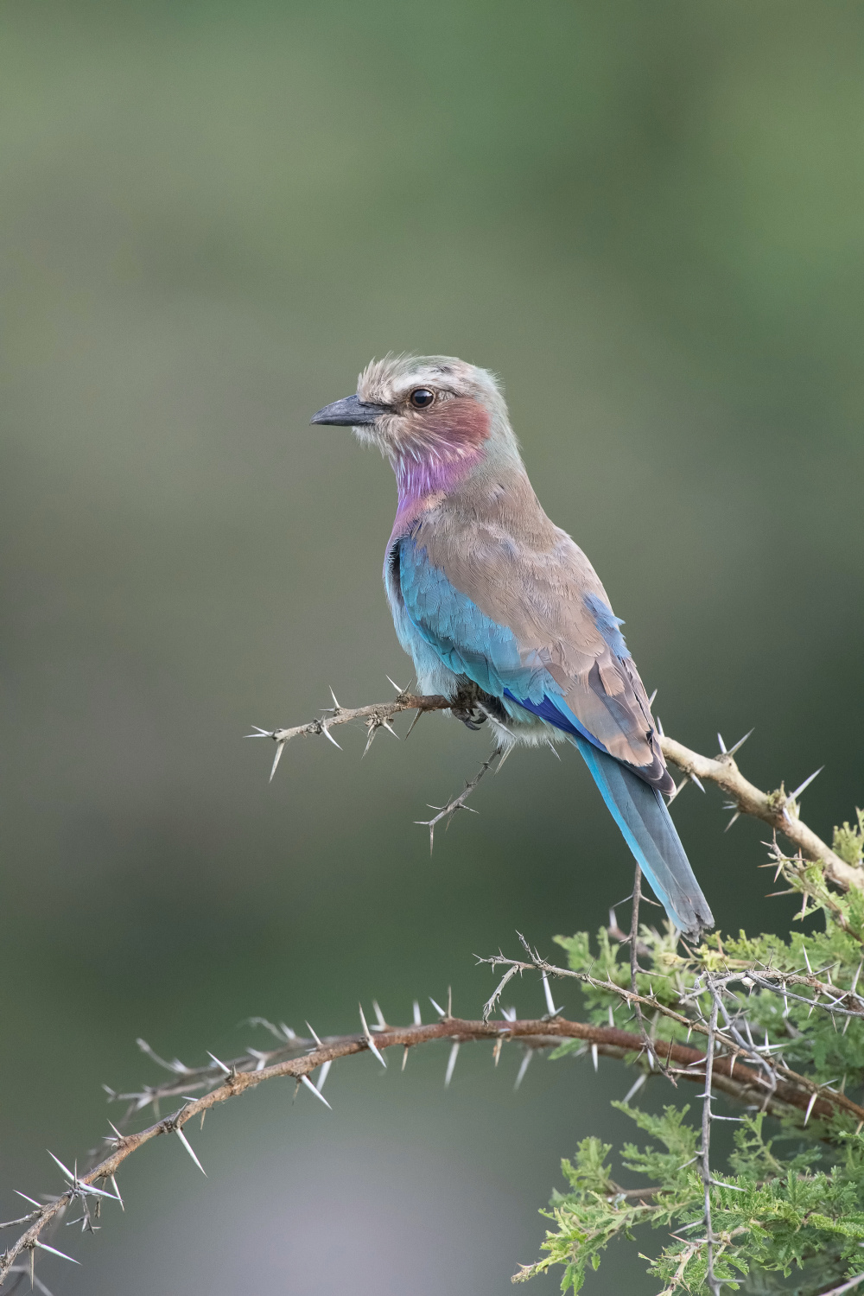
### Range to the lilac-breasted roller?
80.3 centimetres

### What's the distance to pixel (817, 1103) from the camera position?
64.6 centimetres

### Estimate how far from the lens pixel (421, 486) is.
90.8 centimetres

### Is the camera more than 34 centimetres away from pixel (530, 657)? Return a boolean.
True

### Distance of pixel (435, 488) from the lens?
89.9 centimetres

